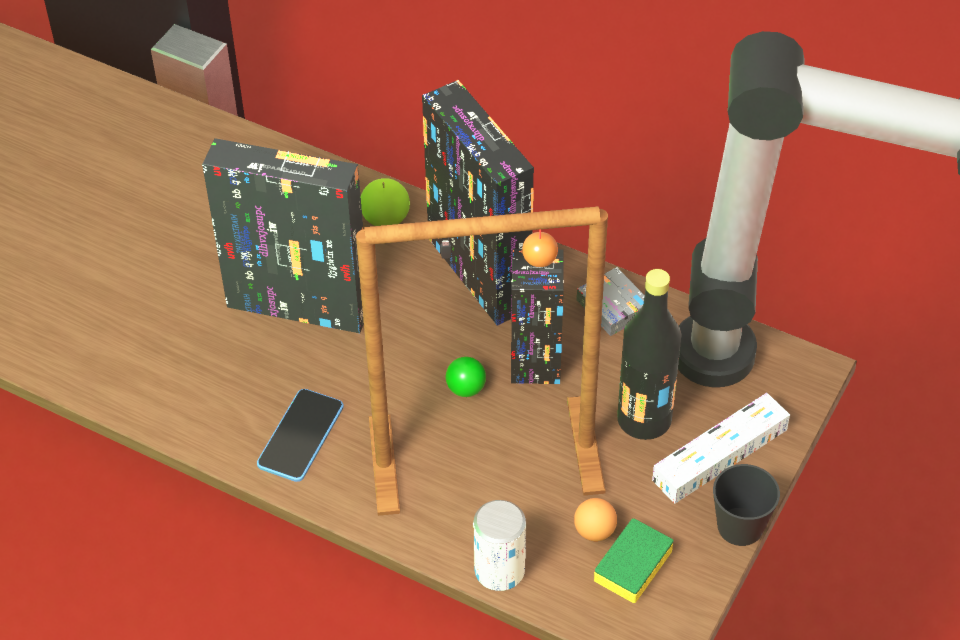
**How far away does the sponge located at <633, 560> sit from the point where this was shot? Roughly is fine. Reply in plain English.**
I'd estimate 2.5 metres.

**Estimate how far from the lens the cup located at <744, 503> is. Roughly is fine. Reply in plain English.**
2.6 metres from the camera.

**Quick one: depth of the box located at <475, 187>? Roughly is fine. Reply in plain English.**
Close to 2.7 metres.

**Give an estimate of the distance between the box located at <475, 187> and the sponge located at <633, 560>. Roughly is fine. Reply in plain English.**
roughly 0.5 metres

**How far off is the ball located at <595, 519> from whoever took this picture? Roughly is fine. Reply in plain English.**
The ball located at <595, 519> sits about 2.6 metres away.

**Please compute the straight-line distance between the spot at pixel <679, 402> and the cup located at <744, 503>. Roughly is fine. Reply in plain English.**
Somewhere around 0.2 metres.

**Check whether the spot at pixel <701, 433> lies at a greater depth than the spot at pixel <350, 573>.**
no

